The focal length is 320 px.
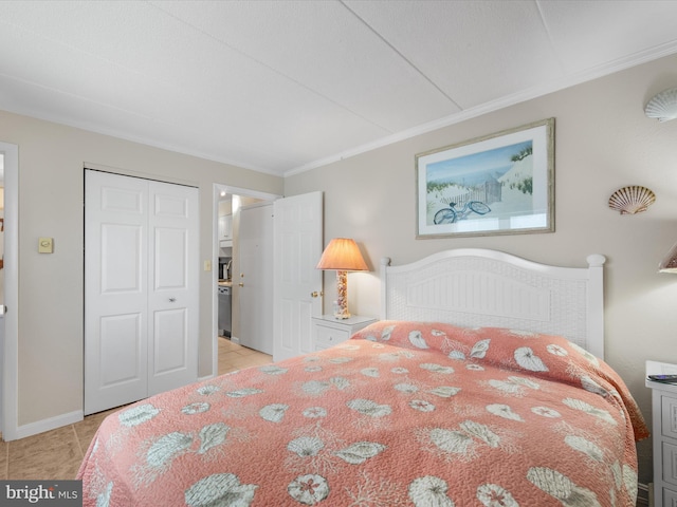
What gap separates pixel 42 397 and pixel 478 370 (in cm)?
309

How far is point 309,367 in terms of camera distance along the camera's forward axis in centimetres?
175

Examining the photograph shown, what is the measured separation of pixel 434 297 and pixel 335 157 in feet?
5.90

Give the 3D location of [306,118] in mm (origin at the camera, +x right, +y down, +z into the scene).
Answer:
(-254, -1063, 2547)

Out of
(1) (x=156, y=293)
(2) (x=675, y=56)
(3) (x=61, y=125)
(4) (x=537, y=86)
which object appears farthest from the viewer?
(1) (x=156, y=293)

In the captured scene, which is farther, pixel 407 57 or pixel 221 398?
pixel 407 57

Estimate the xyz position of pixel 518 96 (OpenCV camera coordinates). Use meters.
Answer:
(1.23, -1.07, 2.20)

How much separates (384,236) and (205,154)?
2.02 metres

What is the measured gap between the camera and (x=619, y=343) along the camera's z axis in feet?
6.05

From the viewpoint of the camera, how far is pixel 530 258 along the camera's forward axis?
2172 millimetres

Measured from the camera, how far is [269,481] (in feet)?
2.71

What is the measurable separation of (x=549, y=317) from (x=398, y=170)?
1.66 metres

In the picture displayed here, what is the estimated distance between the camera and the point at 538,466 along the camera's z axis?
2.94 ft

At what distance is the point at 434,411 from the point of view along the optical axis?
1234 mm

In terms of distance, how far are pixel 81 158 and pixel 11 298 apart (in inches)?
45.8

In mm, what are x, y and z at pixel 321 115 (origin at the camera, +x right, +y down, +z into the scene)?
(-135, -1065, 2492)

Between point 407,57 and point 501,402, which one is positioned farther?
point 407,57

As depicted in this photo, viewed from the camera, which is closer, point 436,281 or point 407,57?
point 407,57

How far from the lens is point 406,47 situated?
67.3 inches

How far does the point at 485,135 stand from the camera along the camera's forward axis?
7.82 ft

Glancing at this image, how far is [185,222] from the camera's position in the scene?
126 inches

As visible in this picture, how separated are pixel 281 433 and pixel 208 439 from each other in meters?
0.23

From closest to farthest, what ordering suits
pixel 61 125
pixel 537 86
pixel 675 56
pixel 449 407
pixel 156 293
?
pixel 449 407 < pixel 675 56 < pixel 537 86 < pixel 61 125 < pixel 156 293
